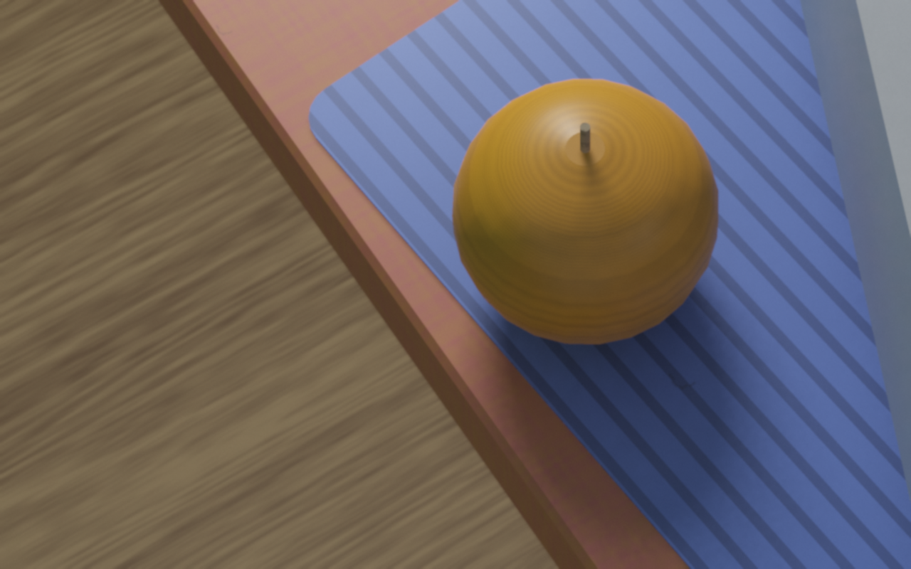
> Which of point (604, 222) and point (99, 326) is the camera farther from?
point (99, 326)
> Estimate the real-world distance between point (300, 555) and point (604, 222). In cm, please. Leave out the unit.
91.5
> Tell me the distance from the viewpoint to point (746, 72). In cm, please. Leave out the unit.
82.4
> Depth estimate for point (903, 252), please. In cm, please. Leave out the unit.
72.5
> From this vantage point, how far off is point (13, 231)? In cm, please. Leave out the unit.
173.3
> Which of point (640, 309) and point (300, 555) is at the front, depth-wise?
point (640, 309)
